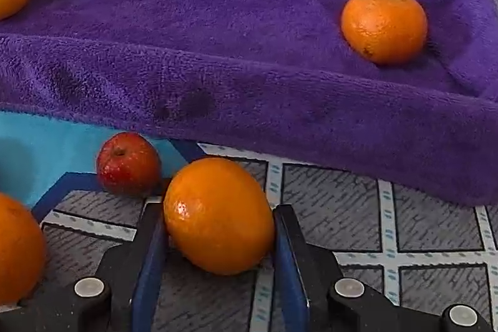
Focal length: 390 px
To be horizontally centred in the photo, the small red fruit near (x=126, y=161) would need to move right.
The small red fruit near (x=126, y=161), when compared with the purple towel near (x=203, y=23) in the photo, sits on the left.
the purple towel near (x=203, y=23) is the destination; in depth from the camera, the small red fruit near (x=126, y=161) goes farther
For the purple towel near (x=203, y=23) versus the small red fruit near (x=126, y=161) in the camera frame, the vertical direction is up.
